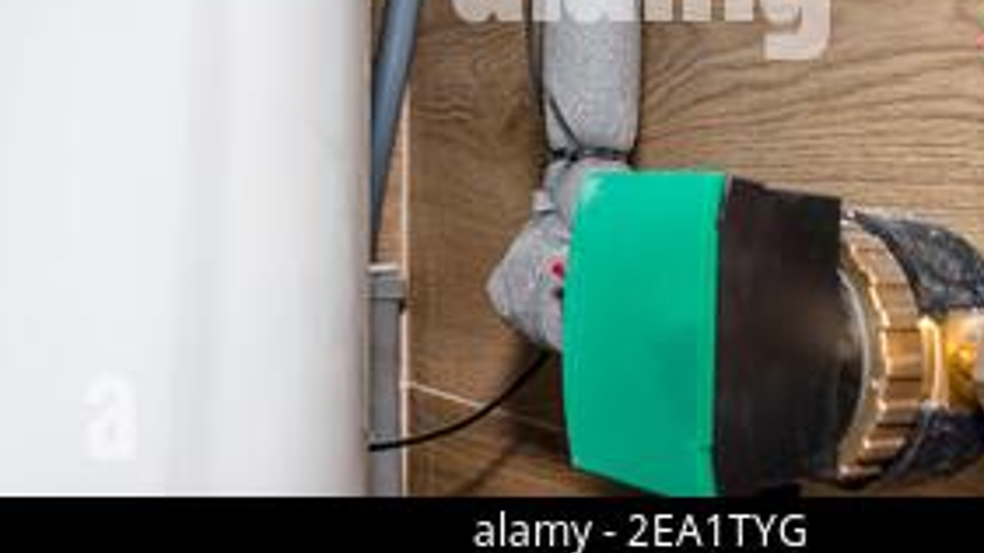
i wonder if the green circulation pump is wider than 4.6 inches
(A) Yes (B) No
B
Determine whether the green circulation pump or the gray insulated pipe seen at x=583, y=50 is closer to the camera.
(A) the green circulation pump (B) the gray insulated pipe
A
